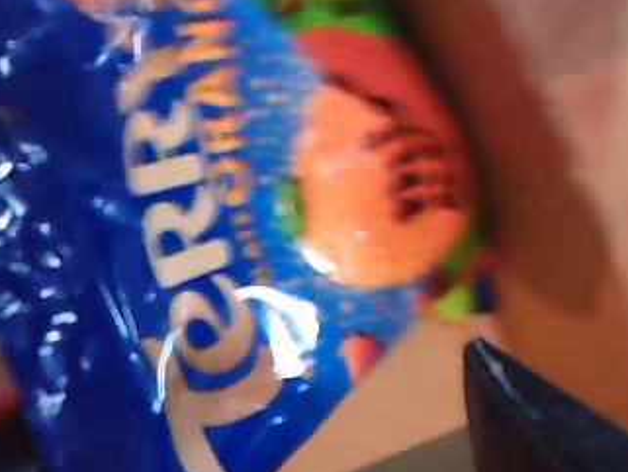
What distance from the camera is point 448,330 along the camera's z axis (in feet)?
0.747

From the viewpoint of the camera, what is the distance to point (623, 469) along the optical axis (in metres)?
0.095

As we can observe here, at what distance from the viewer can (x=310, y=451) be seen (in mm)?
213

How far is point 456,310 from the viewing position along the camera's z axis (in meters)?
0.219

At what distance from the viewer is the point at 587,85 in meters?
0.253

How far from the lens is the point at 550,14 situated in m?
0.256
